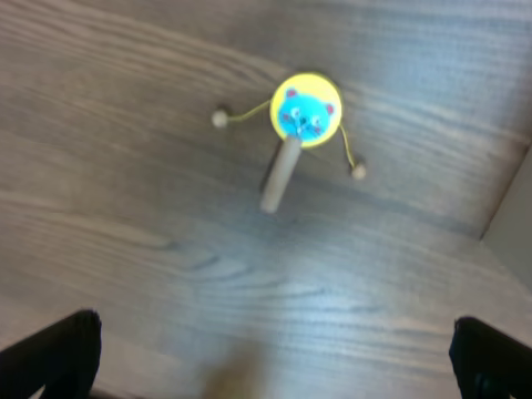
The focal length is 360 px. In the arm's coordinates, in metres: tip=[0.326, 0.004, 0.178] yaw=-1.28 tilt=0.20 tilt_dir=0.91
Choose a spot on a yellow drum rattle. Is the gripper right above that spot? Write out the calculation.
Yellow drum rattle: pixel (305, 103)
Where the gripper would land: (305, 173)
Gap right in the image: about -0.001 m
Gap up in the image: about 0.052 m
Image right, in the arm's axes = (cos(yaw), sin(yaw)) = (cos(-1.28), sin(-1.28)) = (0.287, -0.958)
Image up, in the arm's axes = (-sin(yaw), cos(yaw)) = (0.958, 0.287)
Move = gap right * image right + gap up * image up = -0.001 * (0.287, -0.958) + 0.052 * (0.958, 0.287) = (0.050, 0.016) m
New position = tip + move = (0.326, 0.004) + (0.050, 0.016) = (0.376, 0.020) m
Distance to move = sqrt(0.050^2 + 0.016^2) = 0.052 m
Lined up (within 0.02 m)? 0.052 >= 0.02, so no
